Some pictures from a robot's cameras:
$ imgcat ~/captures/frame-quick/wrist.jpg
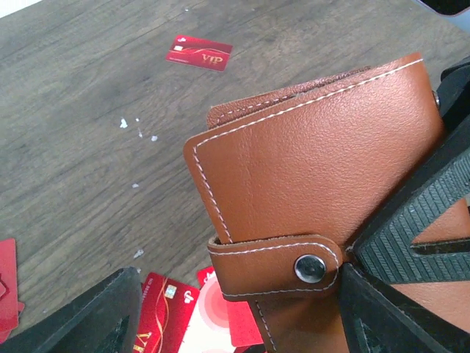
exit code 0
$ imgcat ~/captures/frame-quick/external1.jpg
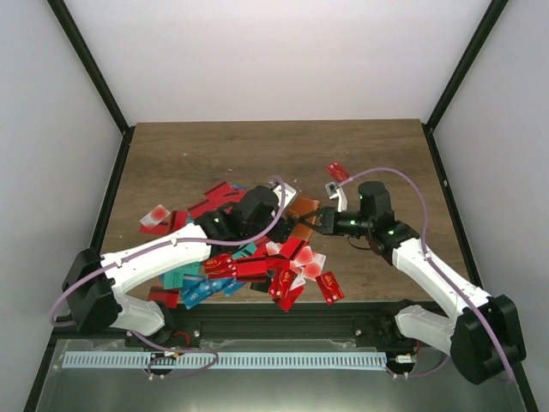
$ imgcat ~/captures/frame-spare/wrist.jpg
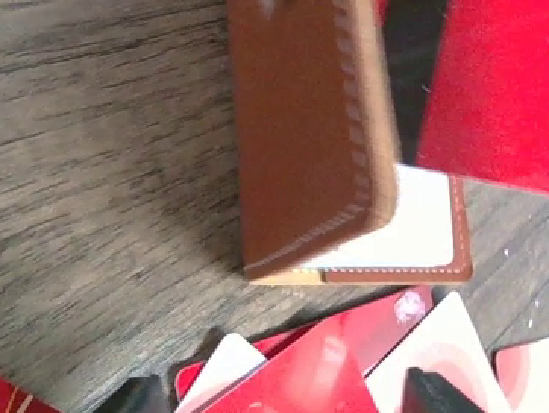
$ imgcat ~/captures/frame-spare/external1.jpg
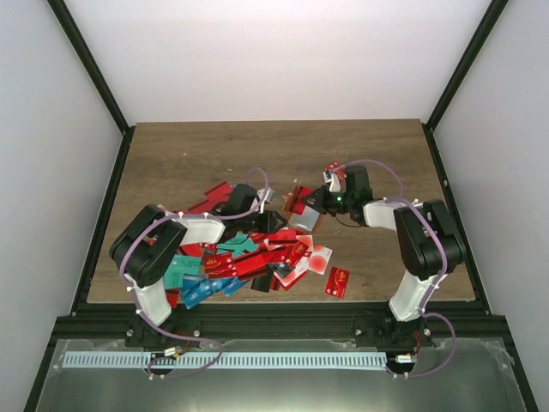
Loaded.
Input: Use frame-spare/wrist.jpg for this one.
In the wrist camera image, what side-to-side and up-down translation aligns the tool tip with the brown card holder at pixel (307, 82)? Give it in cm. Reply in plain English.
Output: About 0.3 centimetres to the right and 4.7 centimetres up.
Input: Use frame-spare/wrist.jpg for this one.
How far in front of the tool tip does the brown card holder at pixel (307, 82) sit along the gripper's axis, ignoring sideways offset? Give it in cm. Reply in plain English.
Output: I'd say 2.4 centimetres.
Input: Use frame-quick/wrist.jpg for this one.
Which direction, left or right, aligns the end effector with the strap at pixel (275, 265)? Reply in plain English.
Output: Right, I think.
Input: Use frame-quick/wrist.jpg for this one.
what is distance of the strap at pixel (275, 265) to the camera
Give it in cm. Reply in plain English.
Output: Approximately 9.1 centimetres.
